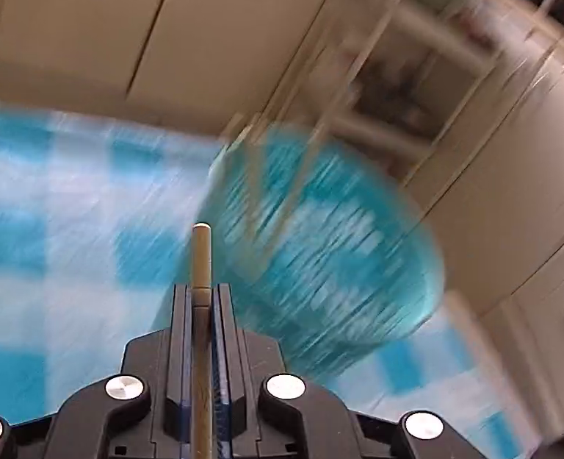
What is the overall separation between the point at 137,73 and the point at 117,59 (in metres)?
0.064

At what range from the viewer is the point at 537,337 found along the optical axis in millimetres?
809

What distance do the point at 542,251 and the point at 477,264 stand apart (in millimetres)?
178

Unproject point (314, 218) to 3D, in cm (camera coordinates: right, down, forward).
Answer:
(2.1, -0.7, 29.0)

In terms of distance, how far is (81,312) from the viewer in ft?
0.926

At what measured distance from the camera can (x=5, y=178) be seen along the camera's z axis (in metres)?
0.308

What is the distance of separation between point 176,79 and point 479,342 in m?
0.922

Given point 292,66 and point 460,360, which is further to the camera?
point 292,66

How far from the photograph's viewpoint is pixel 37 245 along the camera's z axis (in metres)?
0.293

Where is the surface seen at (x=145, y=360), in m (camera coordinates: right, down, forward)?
(-0.027, 0.027, 0.087)

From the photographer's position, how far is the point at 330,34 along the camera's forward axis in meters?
0.988

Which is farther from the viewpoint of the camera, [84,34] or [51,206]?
[84,34]

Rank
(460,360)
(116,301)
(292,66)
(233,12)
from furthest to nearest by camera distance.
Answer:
(292,66)
(233,12)
(460,360)
(116,301)

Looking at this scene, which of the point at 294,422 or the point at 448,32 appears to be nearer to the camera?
the point at 294,422

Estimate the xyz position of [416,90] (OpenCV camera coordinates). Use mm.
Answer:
(357, -342, 1090)

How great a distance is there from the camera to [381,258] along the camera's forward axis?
271mm

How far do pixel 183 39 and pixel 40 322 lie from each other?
2.943 feet

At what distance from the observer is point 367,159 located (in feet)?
3.913

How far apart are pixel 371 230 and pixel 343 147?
2.938 feet

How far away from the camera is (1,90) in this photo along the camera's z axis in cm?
92.3

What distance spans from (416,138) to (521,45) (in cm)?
35.9

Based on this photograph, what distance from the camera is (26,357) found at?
9.42 inches

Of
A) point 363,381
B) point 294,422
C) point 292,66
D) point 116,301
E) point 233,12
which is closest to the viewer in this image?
point 294,422
